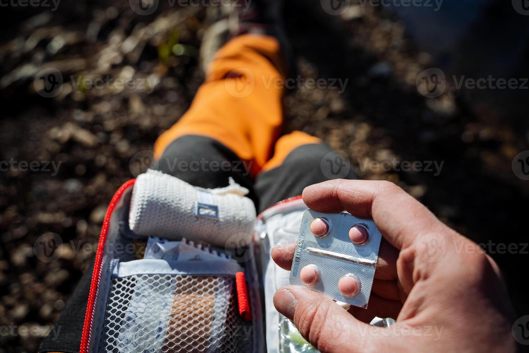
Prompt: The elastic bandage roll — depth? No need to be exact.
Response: approximately 12 inches

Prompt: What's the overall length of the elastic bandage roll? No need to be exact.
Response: approximately 3 inches

